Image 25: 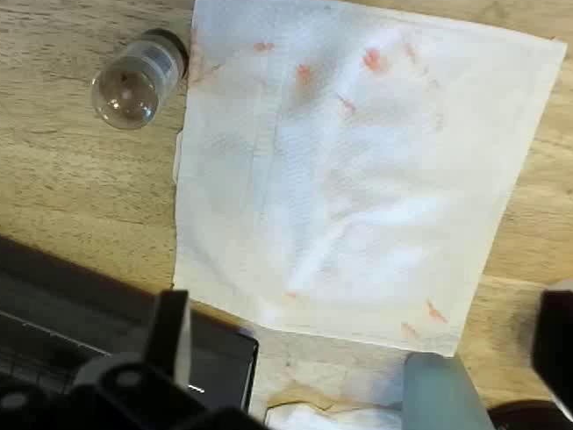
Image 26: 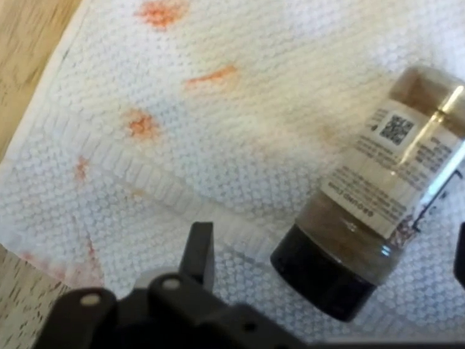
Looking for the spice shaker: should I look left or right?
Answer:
Right.
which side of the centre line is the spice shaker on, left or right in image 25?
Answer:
Left.
